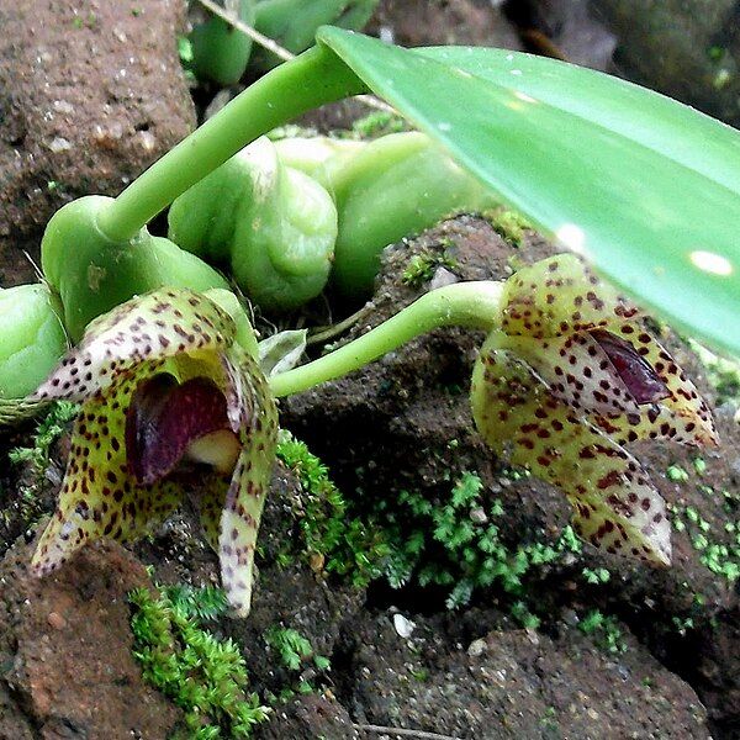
Query: How long does the spotted petal at <248, 492> measure from end to end? No need to be exact. Use a full sentence.
Result: Judging from the image, the spotted petal at <248, 492> is about 37 mm long.
Query: Please report the distance between the lens and the plant stem at <231, 135>. No need to be exact. Use a full sentence.
Result: Along the camera's viewing axis, the plant stem at <231, 135> is 178 mm out.
Query: Say the depth of the rock at <514, 686>. No need to be exact. Use a full sentence.
Result: The rock at <514, 686> appears at a camera distance of 233 mm.
Query: Determine the length of the plant stem at <231, 135>. No need to be exact. Use a full sentence.
Result: Lengthwise, the plant stem at <231, 135> comes in at around 40 mm.
